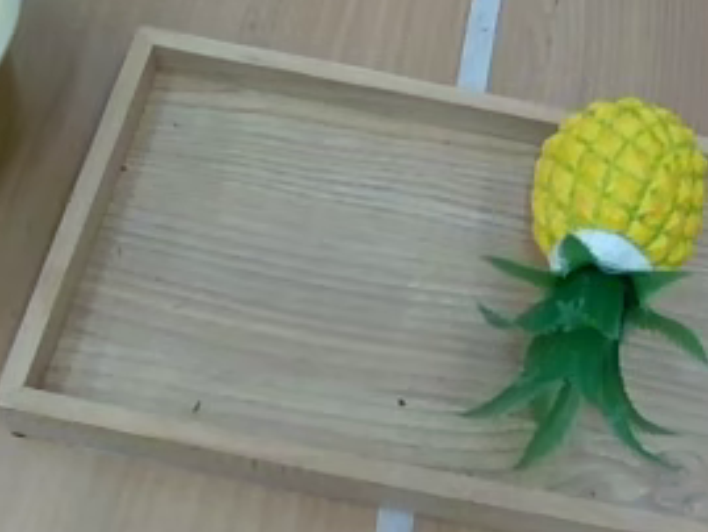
I'd like to know which is nearer the camera: the wooden tray at (227, 280) or the surface at (606, 512).
A) the surface at (606, 512)
B) the wooden tray at (227, 280)
A)
Work out how far the pineapple at (619, 183) is from the camera's viewpoint.
A) 324 millimeters
B) 184 millimeters
A)
Kindly provide the distance between the pineapple at (619, 183) and the wooden tray at (227, 280).
A) 140 millimeters
B) 33 millimeters
C) 68 millimeters
D) 287 millimeters
A)
Range to the surface at (248, 377)?
A) 241 millimeters
B) 349 millimeters
B)
depth of the surface at (222, 227)
A) 377 millimeters
B) 191 millimeters
A)
Camera-to-surface at (272, 267) range?
A) 214 millimeters
B) 370 millimeters
C) 640 millimeters
D) 124 millimeters
B)
Tell me the distance from the viewpoint to the surface at (688, 69).
A) 430 millimeters
B) 251 millimeters
A)
